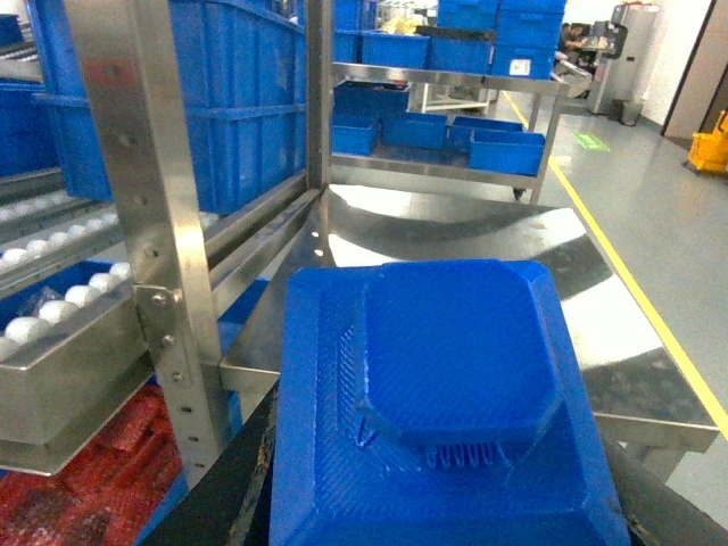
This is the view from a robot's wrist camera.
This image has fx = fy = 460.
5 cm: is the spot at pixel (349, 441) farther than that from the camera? yes
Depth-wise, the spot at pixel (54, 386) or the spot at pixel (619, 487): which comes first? spot at pixel (619, 487)
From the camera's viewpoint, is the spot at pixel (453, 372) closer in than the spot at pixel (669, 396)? yes
